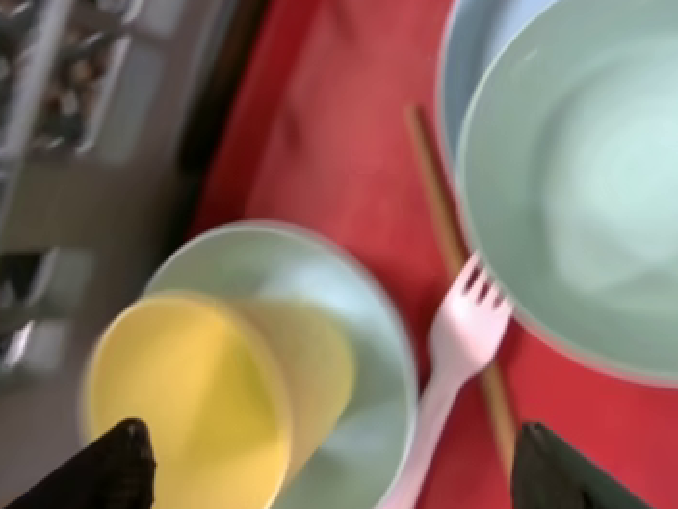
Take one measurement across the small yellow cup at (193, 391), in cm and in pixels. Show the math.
Actual size ≈ 7.4 cm
Edge pixels: (112, 326), (296, 473)
Apparent size = √((296 - 112)² + (473 - 326)²) = 236 px
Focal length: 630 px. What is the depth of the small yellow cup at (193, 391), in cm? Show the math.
Depth = focal length × actual size / apparent size = 630 × 7.4 / 236 = 19.8 cm
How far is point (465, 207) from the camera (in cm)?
19.5
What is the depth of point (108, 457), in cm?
7.8
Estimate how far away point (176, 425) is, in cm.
20.3
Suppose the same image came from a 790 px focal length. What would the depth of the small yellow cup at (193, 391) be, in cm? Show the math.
Depth = focal length × actual size / apparent size = 790 × 7.4 / 236 = 24.8 cm
